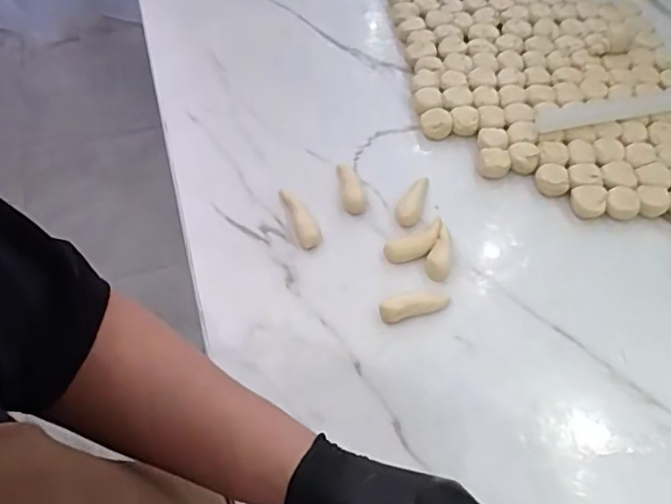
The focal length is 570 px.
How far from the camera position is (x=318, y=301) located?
2.139 feet

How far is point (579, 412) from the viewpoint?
22.51 inches

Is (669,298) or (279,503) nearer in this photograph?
(279,503)

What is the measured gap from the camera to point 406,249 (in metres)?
0.67

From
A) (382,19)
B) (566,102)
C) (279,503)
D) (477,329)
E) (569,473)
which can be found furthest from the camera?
(382,19)

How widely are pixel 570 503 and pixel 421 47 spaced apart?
0.63 meters

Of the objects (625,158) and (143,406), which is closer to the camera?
(143,406)

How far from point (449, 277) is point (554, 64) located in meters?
0.40

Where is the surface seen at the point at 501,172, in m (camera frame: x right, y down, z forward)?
(0.213, -0.101, 0.730)

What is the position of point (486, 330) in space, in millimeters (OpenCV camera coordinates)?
(165, 85, 621)

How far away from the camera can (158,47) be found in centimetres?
109.1

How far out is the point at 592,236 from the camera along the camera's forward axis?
0.69 m

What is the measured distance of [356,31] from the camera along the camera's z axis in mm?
1356

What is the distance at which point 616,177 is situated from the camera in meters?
0.71

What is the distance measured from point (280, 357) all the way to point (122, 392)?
9.98 inches

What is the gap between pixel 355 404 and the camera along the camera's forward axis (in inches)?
22.98

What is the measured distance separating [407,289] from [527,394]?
166 mm

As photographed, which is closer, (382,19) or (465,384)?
(465,384)

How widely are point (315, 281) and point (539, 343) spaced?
0.842ft

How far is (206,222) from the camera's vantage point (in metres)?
0.72

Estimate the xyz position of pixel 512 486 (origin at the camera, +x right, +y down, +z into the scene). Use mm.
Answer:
(167, 221, 538)

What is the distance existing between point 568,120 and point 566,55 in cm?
14.0

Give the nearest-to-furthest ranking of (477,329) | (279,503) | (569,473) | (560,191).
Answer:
(279,503) → (569,473) → (477,329) → (560,191)
